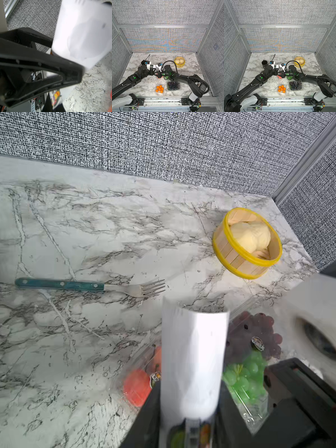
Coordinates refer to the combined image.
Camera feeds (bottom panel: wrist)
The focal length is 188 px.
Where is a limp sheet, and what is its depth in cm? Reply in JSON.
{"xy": [193, 359], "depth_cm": 6.5}
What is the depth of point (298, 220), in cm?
70.1
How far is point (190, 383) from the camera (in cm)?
6.6
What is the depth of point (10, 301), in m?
0.252
